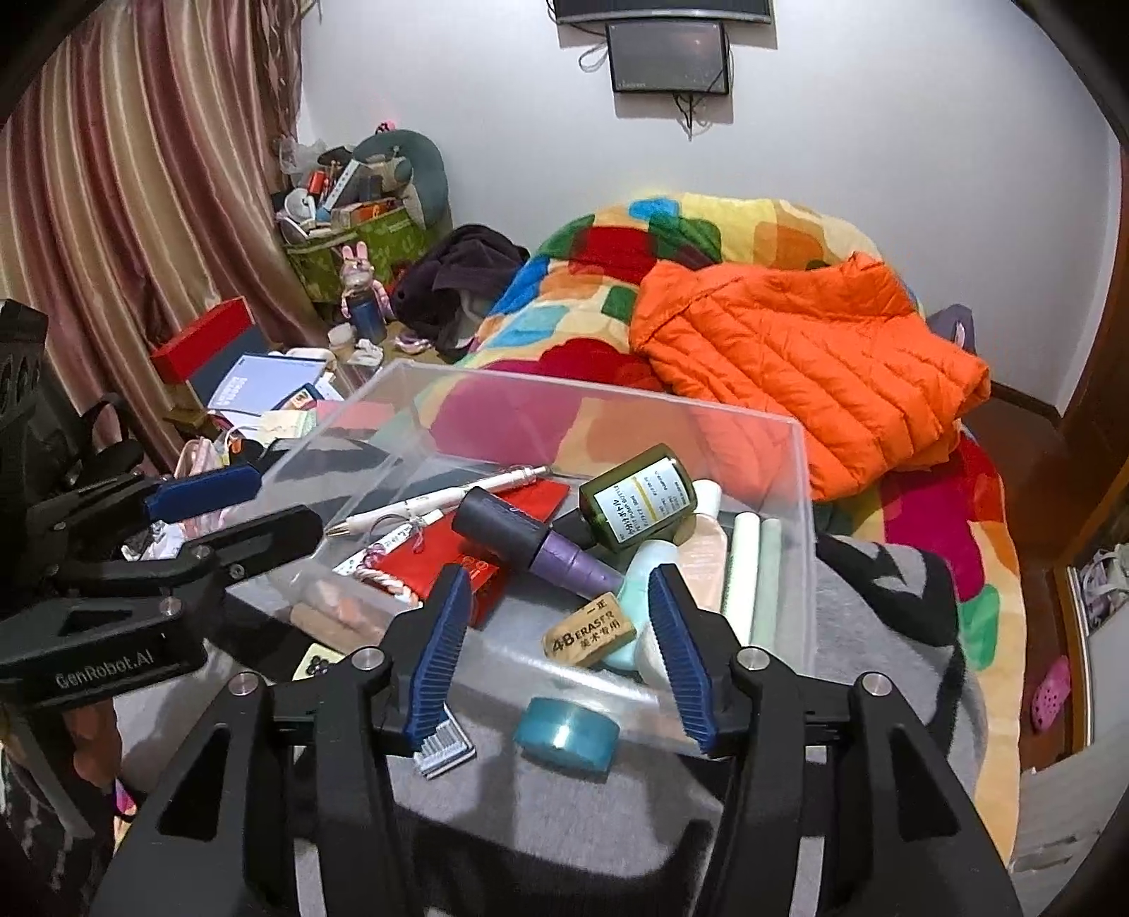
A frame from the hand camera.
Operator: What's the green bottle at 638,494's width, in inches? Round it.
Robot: roughly 2 inches
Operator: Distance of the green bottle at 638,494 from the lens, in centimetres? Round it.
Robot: roughly 21 centimetres
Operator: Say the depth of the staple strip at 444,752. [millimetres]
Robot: roughly 154 millimetres
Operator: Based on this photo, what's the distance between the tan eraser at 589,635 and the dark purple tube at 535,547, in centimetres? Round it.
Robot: roughly 5 centimetres
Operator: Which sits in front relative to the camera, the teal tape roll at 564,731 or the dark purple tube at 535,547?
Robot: the teal tape roll
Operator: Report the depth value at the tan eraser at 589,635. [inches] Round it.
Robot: roughly 7 inches
